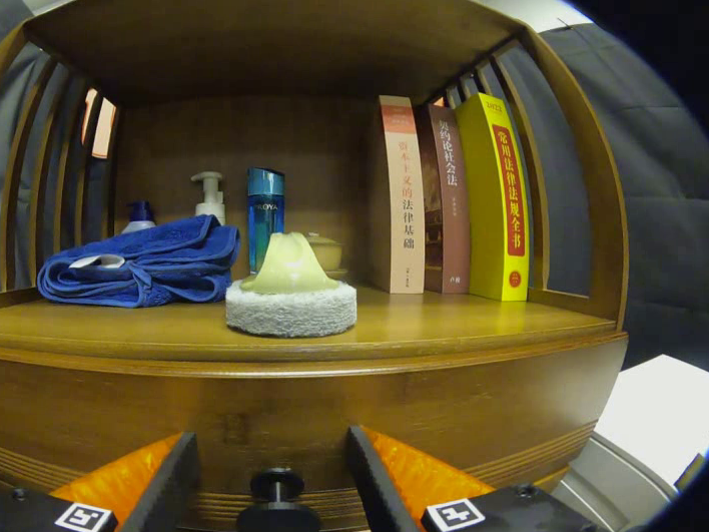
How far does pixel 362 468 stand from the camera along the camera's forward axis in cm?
10.9

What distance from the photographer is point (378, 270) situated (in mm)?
447

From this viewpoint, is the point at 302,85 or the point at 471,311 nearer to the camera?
the point at 471,311

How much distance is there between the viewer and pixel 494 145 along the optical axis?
334 millimetres

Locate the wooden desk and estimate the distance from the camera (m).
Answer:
[443,322], 0.212 m

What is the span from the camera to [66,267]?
0.209m

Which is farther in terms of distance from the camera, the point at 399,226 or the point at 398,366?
the point at 399,226

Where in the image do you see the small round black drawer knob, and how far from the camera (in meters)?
(278, 508), 0.090 meters

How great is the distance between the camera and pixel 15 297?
0.636 ft

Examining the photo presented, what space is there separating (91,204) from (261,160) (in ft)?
0.939

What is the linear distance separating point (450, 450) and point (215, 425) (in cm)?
13.2

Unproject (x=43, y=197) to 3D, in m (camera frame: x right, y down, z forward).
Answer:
(-0.345, -0.112, 0.246)

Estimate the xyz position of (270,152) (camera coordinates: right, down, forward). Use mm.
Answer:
(-127, -221, 510)

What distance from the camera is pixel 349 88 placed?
1.665 feet

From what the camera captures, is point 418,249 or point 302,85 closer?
point 418,249

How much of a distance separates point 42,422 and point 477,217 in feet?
1.478

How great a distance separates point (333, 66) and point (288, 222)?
311 millimetres

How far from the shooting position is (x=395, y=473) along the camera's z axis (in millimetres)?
96

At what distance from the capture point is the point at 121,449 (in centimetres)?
10.7
